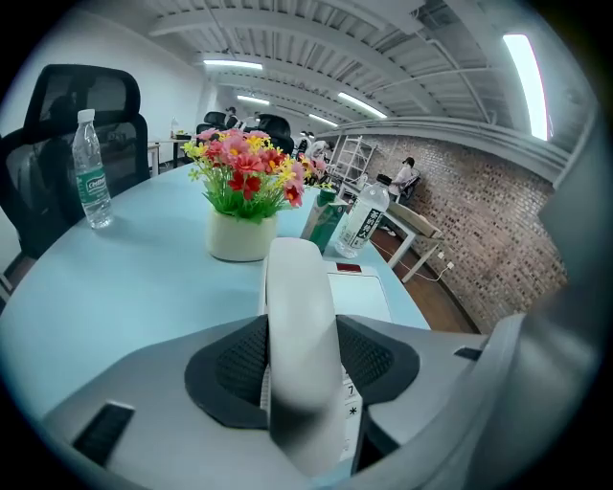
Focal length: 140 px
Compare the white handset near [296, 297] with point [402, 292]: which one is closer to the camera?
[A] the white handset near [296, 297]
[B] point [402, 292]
A
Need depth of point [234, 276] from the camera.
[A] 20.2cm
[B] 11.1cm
A
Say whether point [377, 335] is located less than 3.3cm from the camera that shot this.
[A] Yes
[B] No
B
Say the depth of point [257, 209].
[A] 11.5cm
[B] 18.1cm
B
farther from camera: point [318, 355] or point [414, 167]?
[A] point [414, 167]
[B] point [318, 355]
A
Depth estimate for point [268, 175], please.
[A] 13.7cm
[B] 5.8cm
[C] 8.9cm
A
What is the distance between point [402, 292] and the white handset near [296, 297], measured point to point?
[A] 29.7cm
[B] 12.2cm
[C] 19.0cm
A
